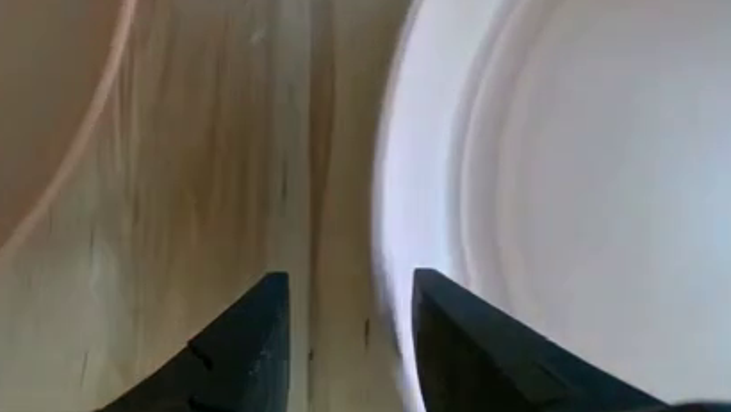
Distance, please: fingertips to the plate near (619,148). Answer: 2.9 inches.
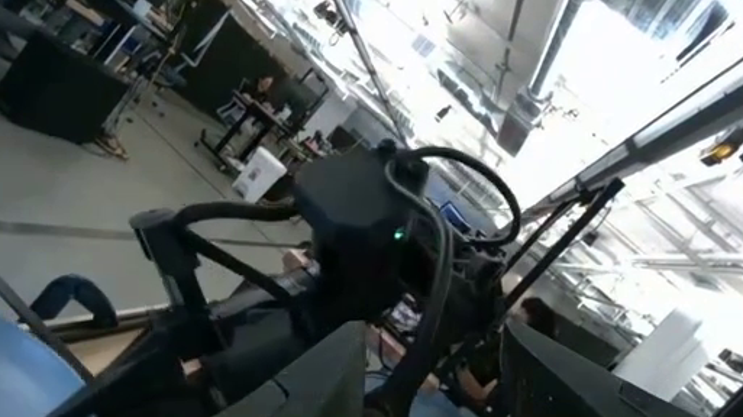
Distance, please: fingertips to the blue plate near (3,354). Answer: 12.2 inches.
